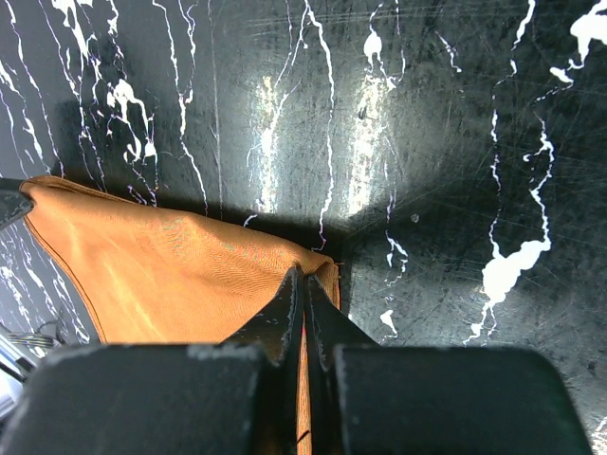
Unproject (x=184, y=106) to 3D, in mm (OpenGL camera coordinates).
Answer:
(-56, 57, -169)

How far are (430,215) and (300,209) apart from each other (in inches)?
2.13

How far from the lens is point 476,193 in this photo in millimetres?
117

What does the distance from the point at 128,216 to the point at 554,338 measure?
0.207 meters

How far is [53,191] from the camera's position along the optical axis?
245 millimetres

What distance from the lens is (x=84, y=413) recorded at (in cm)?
3.0

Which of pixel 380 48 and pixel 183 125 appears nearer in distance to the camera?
pixel 380 48

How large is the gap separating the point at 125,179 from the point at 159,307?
0.086 meters

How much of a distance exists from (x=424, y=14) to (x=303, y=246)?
0.098m

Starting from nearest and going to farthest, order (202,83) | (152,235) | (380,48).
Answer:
(380,48) < (202,83) < (152,235)

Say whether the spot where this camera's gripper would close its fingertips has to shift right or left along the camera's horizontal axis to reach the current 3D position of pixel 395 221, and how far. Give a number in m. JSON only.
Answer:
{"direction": "right", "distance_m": 0.034}

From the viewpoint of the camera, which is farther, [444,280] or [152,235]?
[152,235]

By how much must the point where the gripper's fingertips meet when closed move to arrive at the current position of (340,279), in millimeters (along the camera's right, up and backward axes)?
(16, -1, -13)

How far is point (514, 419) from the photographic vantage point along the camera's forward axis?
2.9cm

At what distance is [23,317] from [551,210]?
22.98 inches

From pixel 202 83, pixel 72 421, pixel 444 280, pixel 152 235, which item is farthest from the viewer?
pixel 152 235

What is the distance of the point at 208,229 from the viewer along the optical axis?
0.586 feet

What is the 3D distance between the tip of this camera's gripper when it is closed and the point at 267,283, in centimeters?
3.1

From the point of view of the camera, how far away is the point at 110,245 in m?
0.238

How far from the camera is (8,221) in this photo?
234mm

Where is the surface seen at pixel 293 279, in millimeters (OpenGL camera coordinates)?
(-5, -17, -132)

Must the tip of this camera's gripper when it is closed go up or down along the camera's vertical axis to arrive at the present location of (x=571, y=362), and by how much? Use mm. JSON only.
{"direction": "down", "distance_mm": 25}

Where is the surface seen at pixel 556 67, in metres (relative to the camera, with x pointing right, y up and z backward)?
(0.064, 0.042, -0.094)

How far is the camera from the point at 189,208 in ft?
0.647

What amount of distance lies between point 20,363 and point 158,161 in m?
0.599

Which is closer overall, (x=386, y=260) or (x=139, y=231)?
(x=386, y=260)

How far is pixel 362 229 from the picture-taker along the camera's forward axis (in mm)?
146
